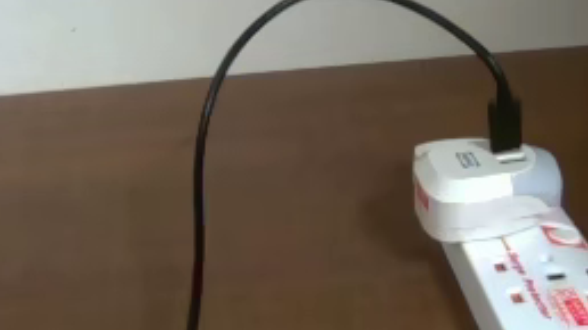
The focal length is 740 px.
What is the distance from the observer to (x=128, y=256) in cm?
41.2

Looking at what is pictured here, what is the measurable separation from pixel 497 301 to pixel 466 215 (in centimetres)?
4.8

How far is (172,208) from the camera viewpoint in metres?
0.45

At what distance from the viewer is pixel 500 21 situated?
632 mm

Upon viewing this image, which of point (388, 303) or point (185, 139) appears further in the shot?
point (185, 139)

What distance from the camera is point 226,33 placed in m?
0.61

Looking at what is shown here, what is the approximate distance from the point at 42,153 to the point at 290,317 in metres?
0.25

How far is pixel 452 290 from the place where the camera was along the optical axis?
1.244 feet

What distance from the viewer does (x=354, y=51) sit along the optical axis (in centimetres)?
62.9

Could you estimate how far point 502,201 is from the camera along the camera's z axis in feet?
1.19

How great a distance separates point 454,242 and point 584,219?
103mm

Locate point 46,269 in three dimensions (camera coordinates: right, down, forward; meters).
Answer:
(-0.136, 0.058, 0.405)

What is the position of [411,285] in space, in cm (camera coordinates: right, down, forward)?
(6.0, 6.2, 38.4)

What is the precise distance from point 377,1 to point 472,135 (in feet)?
0.51

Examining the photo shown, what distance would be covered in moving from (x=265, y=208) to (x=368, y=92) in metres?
0.18

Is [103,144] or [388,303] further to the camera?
[103,144]

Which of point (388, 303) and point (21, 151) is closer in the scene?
point (388, 303)

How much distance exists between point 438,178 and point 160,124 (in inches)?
10.08

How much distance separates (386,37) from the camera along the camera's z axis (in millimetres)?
627

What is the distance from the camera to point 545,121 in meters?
0.53

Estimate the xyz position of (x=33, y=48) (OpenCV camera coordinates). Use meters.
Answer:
(-0.211, -0.094, 0.592)
